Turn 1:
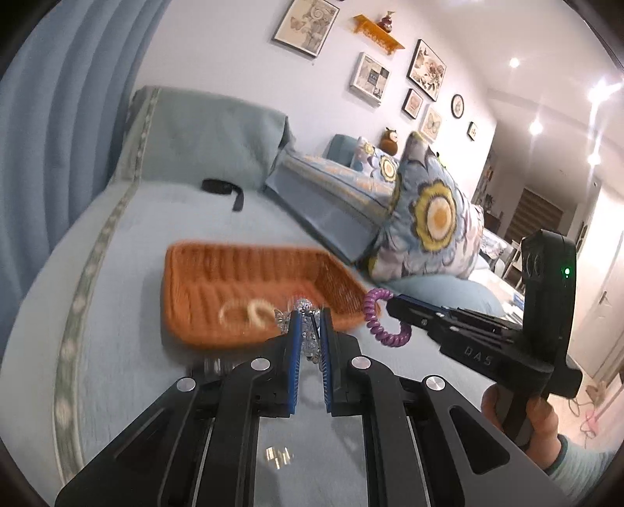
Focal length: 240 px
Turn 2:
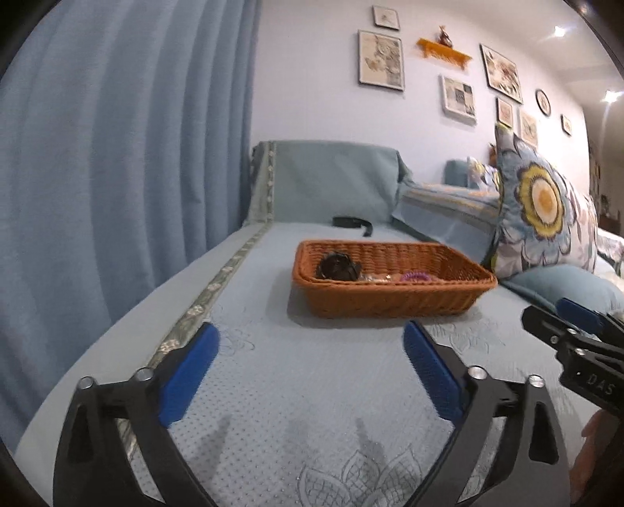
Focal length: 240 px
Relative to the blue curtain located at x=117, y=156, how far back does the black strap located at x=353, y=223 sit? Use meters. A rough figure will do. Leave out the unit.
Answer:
0.76
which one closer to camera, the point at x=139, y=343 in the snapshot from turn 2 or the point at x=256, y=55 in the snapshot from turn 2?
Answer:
point at x=139, y=343 in the snapshot from turn 2
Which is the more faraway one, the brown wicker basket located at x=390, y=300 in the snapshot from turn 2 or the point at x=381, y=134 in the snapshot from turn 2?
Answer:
point at x=381, y=134 in the snapshot from turn 2
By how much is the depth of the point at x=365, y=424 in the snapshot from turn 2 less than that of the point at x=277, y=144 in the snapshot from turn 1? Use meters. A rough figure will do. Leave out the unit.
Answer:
0.98
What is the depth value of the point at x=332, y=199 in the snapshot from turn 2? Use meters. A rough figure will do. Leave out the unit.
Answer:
1.18
